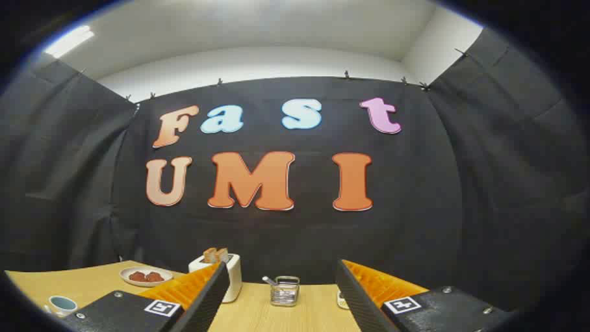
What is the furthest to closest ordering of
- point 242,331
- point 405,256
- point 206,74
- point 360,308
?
point 206,74 > point 405,256 > point 242,331 > point 360,308

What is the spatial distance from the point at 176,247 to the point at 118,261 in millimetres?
415

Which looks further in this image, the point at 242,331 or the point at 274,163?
the point at 274,163

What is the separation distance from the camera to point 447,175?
864 mm

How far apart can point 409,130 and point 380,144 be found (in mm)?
208

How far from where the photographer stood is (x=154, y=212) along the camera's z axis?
0.841 meters

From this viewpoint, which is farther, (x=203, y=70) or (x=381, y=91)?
(x=203, y=70)

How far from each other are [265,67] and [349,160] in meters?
1.366

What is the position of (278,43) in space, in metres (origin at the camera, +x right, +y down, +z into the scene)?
(-0.132, -1.473, 1.868)

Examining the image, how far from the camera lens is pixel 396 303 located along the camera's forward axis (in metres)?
0.066

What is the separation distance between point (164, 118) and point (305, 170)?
32.93 inches

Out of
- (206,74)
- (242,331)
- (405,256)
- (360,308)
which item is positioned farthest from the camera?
(206,74)

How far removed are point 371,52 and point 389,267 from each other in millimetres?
2326

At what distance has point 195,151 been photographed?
3.024 feet

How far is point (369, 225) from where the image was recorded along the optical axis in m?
0.816

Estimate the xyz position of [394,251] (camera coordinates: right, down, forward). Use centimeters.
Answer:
(44.4, 40.7, 78.0)

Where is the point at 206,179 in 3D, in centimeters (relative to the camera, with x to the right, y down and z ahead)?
(-38.6, 6.2, 87.9)

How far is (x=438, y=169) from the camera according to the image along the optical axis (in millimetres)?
876

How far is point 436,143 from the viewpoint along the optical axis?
0.916 m

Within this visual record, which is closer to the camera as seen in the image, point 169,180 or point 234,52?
point 169,180

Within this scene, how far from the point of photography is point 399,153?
913mm

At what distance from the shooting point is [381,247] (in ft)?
2.582

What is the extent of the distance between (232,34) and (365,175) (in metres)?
1.972
